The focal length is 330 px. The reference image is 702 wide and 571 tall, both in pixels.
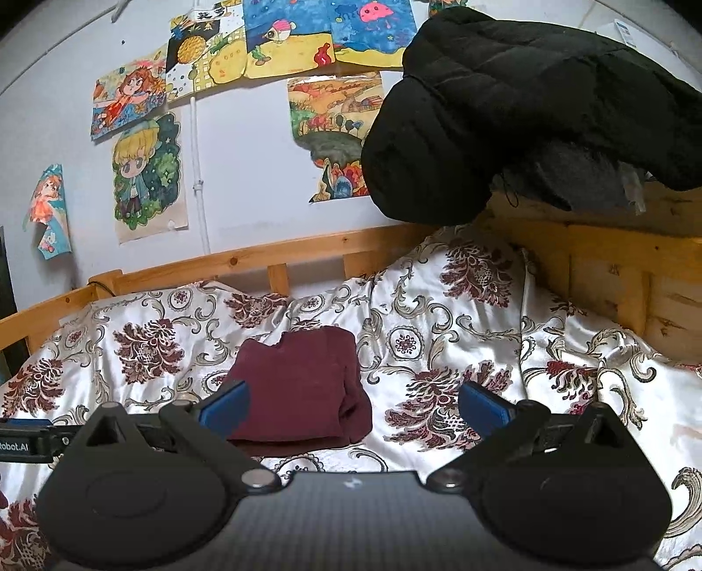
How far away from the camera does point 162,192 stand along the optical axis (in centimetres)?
78.3

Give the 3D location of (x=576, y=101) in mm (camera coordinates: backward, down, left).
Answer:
(-247, -230, -250)

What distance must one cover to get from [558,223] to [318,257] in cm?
55.3

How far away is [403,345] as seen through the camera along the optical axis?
0.547 m

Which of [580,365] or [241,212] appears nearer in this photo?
[580,365]

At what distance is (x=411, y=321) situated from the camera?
1.890ft

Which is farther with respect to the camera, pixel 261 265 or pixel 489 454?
pixel 261 265

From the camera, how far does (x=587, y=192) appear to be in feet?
1.096

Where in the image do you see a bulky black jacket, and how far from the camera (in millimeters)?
[526,97], 305 millimeters

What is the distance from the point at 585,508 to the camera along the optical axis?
0.128ft

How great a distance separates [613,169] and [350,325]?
0.496 m

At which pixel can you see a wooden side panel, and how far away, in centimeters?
(614, 272), 37.8 centimeters

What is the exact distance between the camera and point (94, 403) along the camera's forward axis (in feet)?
1.304

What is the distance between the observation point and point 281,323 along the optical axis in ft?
2.127

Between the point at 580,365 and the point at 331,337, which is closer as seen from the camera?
the point at 580,365

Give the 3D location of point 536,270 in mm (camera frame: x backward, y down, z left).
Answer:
(-548, -68, -345)

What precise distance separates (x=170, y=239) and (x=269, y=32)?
684mm

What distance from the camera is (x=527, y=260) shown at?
568 millimetres

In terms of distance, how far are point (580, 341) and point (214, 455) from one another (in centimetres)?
46.3
